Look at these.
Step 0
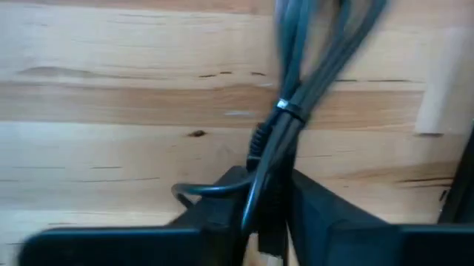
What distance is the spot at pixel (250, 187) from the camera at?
8.1 centimeters.

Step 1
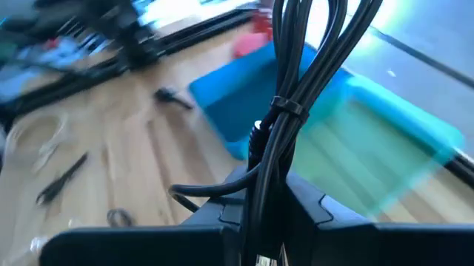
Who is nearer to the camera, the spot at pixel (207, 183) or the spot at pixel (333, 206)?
The spot at pixel (333, 206).

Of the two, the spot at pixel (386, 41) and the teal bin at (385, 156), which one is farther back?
The spot at pixel (386, 41).

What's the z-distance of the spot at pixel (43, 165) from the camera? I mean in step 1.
50.5 centimeters.

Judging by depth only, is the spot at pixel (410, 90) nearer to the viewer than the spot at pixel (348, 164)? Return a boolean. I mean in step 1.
False

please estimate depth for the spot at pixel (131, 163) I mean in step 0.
9.5 centimeters.

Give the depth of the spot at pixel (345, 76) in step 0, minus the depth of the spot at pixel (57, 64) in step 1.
-51.0 centimeters.

